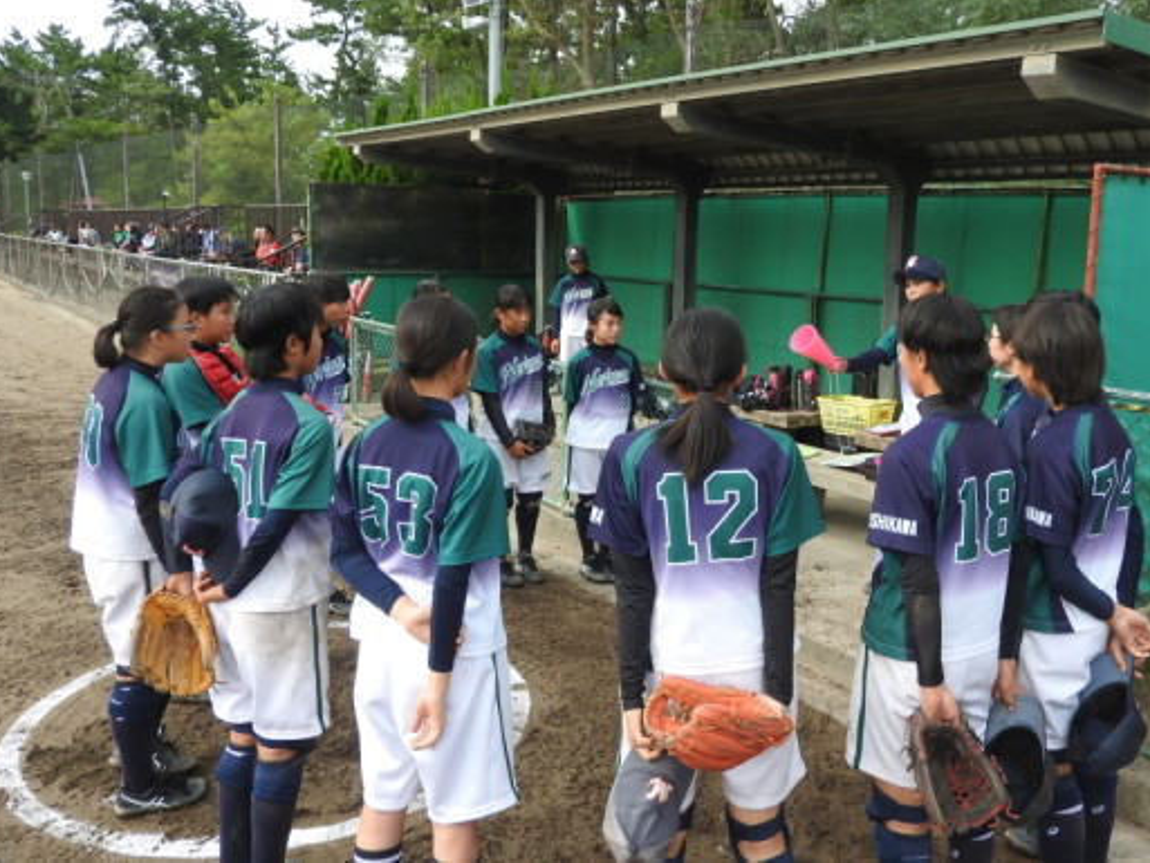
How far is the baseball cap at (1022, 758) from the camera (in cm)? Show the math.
Opposite edges: (1002, 704), (1025, 824)
Physical span ≈ 27.4 cm
Apparent span = sqrt((1025 - 1002)^2 + (824 - 704)^2) = 122 px
Focal length ≈ 1090 px
Depth = focal length * physical span / apparent span = 1090 * 27.4 / 122 = 244.8 cm
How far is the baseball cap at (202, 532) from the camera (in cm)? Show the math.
Opposite edges: (207, 468), (211, 579)
Physical span ≈ 25.9 cm
Apparent span = sqrt((211 - 207)^2 + (579 - 468)^2) = 111 px
Depth = focal length * physical span / apparent span = 1090 * 25.9 / 111 = 254.3 cm
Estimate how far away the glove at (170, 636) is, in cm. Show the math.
Opposite edges: (174, 591), (174, 696)
Physical span ≈ 25.3 cm
Apparent span = 696 - 591 = 105 px
Depth = focal length * physical span / apparent span = 1090 * 25.3 / 105 = 262.6 cm
